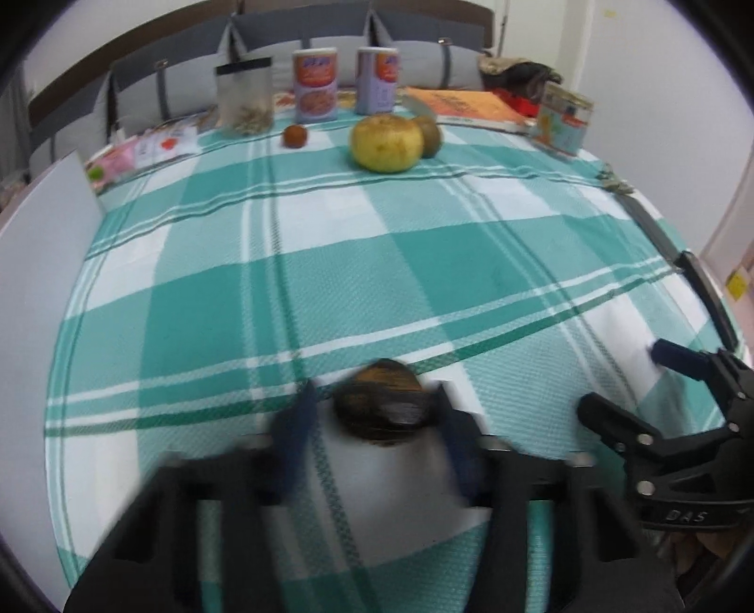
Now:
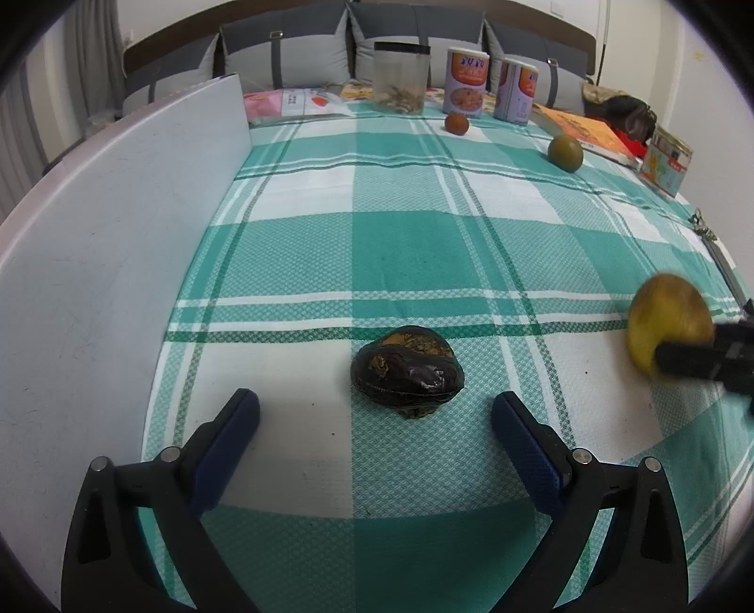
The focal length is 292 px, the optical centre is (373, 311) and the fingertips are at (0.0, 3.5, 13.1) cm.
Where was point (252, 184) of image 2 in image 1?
[95, 264]
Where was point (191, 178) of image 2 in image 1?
[37, 284]
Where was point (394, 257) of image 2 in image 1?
[176, 333]
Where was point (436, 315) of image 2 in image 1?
[198, 397]
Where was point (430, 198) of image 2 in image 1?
[225, 248]
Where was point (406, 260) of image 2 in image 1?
[185, 335]
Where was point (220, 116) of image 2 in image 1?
[60, 204]
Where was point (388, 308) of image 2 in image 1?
[161, 395]
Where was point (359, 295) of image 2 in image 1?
[144, 384]
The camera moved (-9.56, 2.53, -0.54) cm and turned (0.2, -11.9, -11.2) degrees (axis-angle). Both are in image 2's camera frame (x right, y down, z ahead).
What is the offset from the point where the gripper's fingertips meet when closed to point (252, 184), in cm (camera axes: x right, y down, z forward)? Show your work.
Match in image 1: (95, 264)
Lens distortion: too large to triangulate
Depth ≈ 22.5 cm
Right of the camera ≈ -10.7 cm
Down from the camera ≈ -11.3 cm
Offset = (right, down, depth) − fingertips = (-10.7, -11.3, 22.5) − (0.0, 3.5, 13.1) = (-10.7, -14.8, 9.4) cm
Would the fingertips close on that exact spot? no
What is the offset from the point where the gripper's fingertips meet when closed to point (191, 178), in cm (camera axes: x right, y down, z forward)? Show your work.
Match in image 1: (37, 284)
Lens distortion: too large to triangulate
Depth ≈ 15.7 cm
Right of the camera ≈ -12.6 cm
Down from the camera ≈ -9.2 cm
Offset = (right, down, depth) − fingertips = (-12.6, -9.2, 15.7) − (0.0, 3.5, 13.1) = (-12.6, -12.7, 2.6) cm
Would the fingertips close on that exact spot? no
